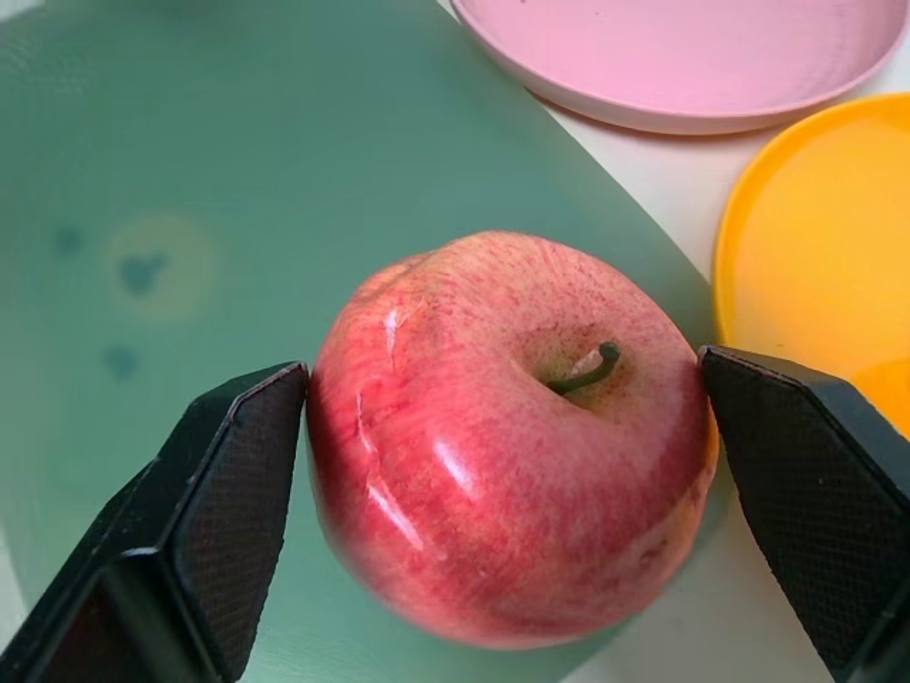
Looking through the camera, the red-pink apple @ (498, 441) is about eight centimetres away.
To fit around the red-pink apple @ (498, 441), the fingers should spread seven centimetres.
